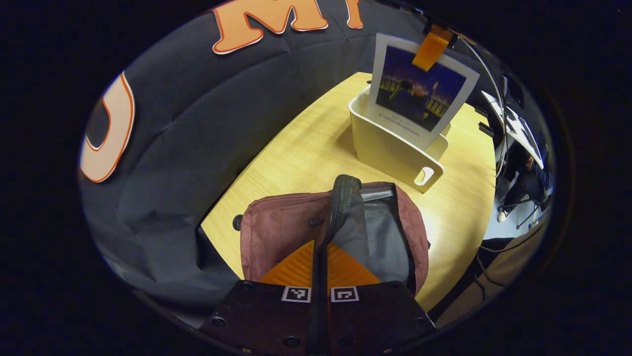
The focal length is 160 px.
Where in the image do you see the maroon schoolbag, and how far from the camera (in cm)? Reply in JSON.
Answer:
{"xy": [281, 232], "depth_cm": 28.3}

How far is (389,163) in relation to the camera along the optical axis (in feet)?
1.143

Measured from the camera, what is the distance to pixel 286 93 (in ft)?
1.362

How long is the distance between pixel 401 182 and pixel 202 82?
0.534m

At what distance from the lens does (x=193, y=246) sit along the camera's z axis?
33.3cm

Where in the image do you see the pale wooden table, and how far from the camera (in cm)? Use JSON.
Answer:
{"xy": [305, 148], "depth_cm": 49.6}

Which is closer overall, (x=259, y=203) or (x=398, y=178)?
(x=259, y=203)

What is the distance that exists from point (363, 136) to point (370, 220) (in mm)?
208

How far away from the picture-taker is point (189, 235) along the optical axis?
34.5 centimetres

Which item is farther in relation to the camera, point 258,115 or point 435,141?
point 258,115

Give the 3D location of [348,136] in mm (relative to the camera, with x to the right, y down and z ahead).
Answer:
(106, -166, 486)

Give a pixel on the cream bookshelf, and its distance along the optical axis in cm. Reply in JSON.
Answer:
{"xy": [395, 148], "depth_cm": 28.5}

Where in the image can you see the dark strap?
(341, 207)

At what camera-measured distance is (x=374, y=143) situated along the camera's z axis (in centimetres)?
32.3

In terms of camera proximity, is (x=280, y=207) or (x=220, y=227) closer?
(x=280, y=207)

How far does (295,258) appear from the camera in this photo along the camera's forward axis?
0.360 ft

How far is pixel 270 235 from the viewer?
0.921 ft

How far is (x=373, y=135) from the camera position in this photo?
300 mm

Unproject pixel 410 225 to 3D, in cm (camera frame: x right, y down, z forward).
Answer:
(20.1, 10.5, 28.0)

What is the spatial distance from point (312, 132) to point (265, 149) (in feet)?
0.581

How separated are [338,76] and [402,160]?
0.604 meters
